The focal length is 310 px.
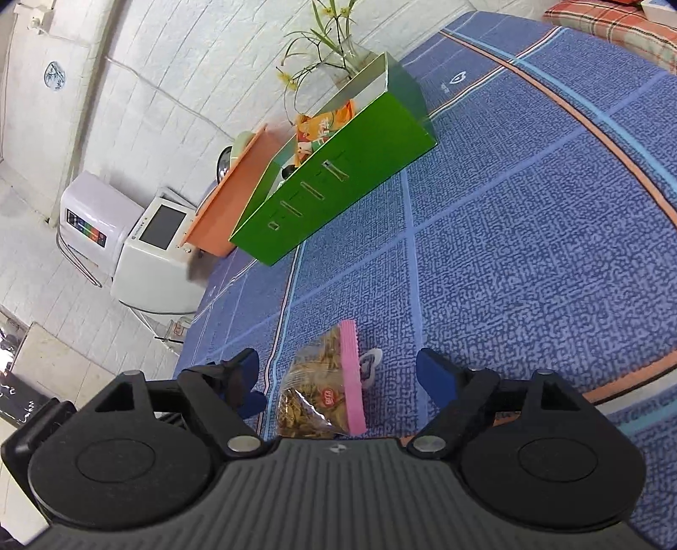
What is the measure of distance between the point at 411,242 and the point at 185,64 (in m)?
0.763

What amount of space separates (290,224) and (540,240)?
279 mm

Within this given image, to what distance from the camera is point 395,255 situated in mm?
228

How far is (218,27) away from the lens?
520 mm

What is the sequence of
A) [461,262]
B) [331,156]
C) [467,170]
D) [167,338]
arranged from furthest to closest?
1. [167,338]
2. [331,156]
3. [467,170]
4. [461,262]

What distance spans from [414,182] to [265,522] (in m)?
0.264

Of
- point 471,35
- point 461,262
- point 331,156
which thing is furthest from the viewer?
point 471,35

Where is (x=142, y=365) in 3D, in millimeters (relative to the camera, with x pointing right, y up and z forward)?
(-782, -359, 1038)

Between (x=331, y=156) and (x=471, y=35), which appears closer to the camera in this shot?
(x=331, y=156)

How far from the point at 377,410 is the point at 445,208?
0.141 m

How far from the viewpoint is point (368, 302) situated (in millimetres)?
224

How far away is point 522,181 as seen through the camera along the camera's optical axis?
0.165 metres

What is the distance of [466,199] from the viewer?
198 mm

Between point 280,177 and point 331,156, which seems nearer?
point 331,156

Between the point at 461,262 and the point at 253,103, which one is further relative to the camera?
the point at 253,103

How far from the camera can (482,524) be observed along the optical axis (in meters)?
0.033

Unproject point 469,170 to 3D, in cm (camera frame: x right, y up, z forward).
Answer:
(9.6, 7.7, 21.1)

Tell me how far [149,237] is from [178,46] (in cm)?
54.4

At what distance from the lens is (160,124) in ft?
2.362

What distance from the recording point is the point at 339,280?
27.1cm

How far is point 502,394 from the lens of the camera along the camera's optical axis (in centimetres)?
7.8

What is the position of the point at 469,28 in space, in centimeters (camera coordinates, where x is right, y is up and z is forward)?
(22.0, 41.8, 37.8)

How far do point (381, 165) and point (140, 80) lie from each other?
78.9cm
